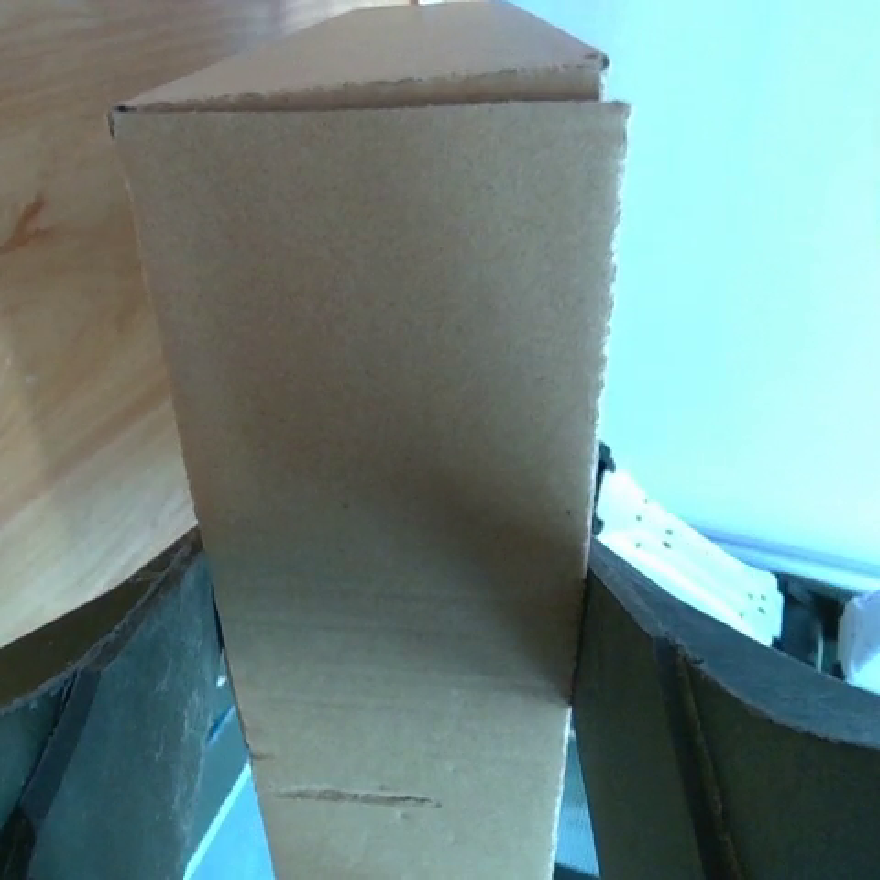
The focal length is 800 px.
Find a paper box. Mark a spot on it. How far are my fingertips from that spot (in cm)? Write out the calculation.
Where the fingertips would meet: at (395, 540), depth ≈ 14.9 cm
Paper box: at (374, 169), depth ≈ 8.5 cm
Forward = object depth - fingertip depth = 8.5 - 14.9 = -6.4 cm
Right of the fingertips ≈ -0.2 cm
Down from the fingertips ≈ -4.7 cm
Straight-line distance = sqrt(forward^2 + right^2 + down^2) = sqrt((-6.4)^2 + (-0.2)^2 + (-4.7)^2) = 7.9 cm
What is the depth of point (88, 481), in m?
0.27
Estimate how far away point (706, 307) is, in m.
0.72
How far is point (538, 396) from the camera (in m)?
0.10
